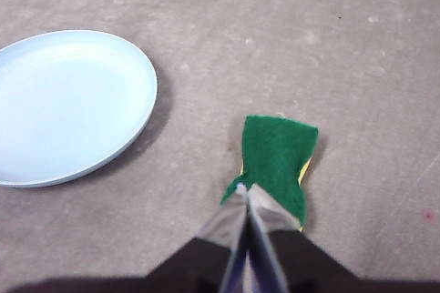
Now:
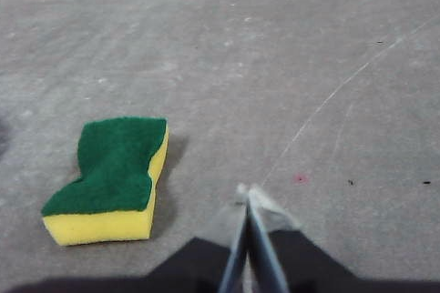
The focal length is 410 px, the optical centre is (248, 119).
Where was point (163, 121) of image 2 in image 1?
[315, 130]
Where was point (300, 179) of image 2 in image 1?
[428, 217]
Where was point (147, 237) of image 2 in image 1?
hidden
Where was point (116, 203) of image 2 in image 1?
hidden
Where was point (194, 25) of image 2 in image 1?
out of view
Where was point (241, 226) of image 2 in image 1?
on the gripper
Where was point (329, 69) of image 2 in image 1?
out of view
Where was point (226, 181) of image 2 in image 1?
[361, 199]
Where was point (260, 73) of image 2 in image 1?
[403, 72]
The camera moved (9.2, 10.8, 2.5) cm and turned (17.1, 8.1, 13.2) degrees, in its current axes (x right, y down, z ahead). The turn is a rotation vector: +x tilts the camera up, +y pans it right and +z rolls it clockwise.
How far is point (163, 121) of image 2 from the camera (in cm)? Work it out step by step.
Same point in image 1: (315, 130)
Lens distortion: small
Without the rotation = (315, 130) rotated by (-17.1, -8.1, -13.2) degrees = (274, 245)
Disparity in y = 245 - 121 = 124 px
Pixels from centre = 245 - 119 = 126 px
Depth = (focal length * move down - pixels from centre * move ahead) / disparity = (410 * 10.8 - 126 * 2.5) / 124 = (4428 - 315) / 124 = 4113 / 124 = 33.2 cm
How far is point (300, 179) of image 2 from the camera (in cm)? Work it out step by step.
Same point in image 1: (428, 217)
Lens distortion: small
Without the rotation = (428, 217) rotated by (-17.1, -8.1, -13.2) degrees = (410, 308)
Disparity in y = 308 - 179 = 129 px
Pixels from centre = 308 - 119 = 189 px
Depth = (focal length * move down - pixels from centre * move ahead) / disparity = (410 * 10.8 - 189 * 2.5) / 129 = (4428 - 472.5) / 129 = 3955.5 / 129 = 30.7 cm
